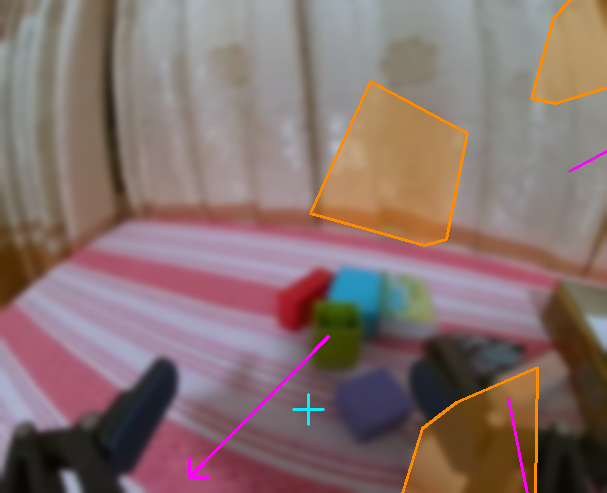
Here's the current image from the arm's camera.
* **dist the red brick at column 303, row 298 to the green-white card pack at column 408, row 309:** 0.088 metres
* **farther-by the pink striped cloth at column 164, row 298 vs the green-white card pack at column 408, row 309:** 0.048 metres
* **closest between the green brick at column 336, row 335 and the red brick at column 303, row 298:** The green brick
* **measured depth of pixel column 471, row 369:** 0.155 metres
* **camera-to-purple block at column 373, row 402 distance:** 0.144 metres
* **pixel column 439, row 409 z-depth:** 0.074 metres
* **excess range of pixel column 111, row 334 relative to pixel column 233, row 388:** 0.038 metres
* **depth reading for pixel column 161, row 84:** 0.354 metres
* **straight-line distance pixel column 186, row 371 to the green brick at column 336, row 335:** 0.117 metres
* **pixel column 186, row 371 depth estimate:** 0.181 metres
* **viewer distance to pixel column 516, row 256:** 0.357 metres
